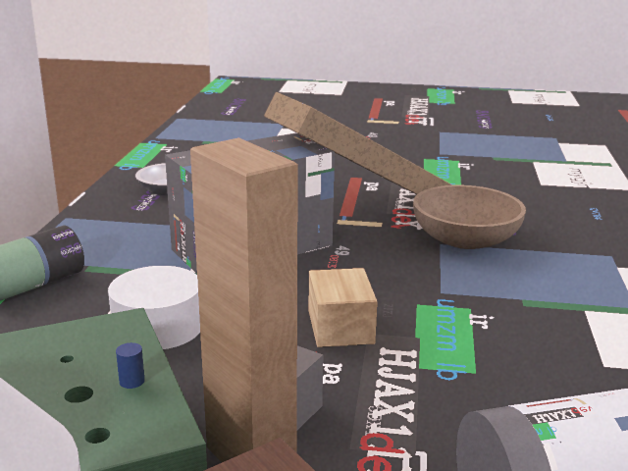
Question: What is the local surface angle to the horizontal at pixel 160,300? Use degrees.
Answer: 0 degrees

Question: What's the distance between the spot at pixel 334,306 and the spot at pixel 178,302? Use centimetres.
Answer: 8.7 centimetres

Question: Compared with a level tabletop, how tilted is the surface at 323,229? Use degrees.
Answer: 90 degrees

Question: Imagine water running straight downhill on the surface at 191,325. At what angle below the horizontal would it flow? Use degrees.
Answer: 90 degrees

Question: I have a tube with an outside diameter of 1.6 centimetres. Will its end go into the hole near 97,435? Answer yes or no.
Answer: no

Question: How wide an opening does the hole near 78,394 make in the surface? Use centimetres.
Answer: 1.2 centimetres

